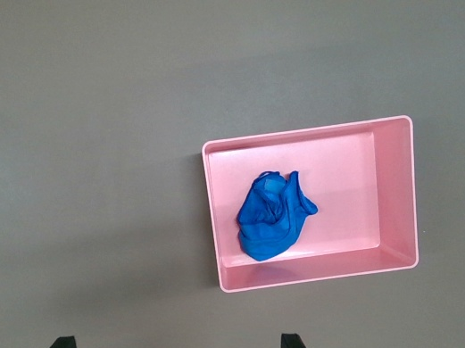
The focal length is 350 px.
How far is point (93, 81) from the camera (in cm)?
60.3
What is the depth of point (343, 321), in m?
0.67
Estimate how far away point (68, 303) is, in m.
0.66
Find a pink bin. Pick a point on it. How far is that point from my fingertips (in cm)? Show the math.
Where the fingertips would meet: pixel (179, 341), depth: about 16.4 cm
Pink bin: pixel (355, 167), depth: about 62.2 cm
Ahead = object depth - fingertip depth = 62.2 - 16.4 = 45.8 cm
Right of the fingertips: about 28.8 cm
Down from the fingertips: about -14.7 cm
Straight-line distance = sqrt(ahead^2 + right^2 + down^2) = sqrt(45.8^2 + 28.8^2 + (-14.7)^2) = 56.1 cm
